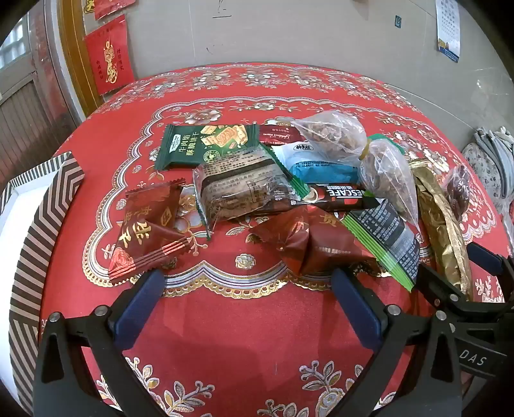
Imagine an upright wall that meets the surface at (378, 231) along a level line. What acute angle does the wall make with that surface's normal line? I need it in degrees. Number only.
44

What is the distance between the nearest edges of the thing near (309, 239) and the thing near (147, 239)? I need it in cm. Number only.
3.8

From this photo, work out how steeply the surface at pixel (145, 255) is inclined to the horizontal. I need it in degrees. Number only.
36

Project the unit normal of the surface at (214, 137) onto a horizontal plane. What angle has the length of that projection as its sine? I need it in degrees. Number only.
14

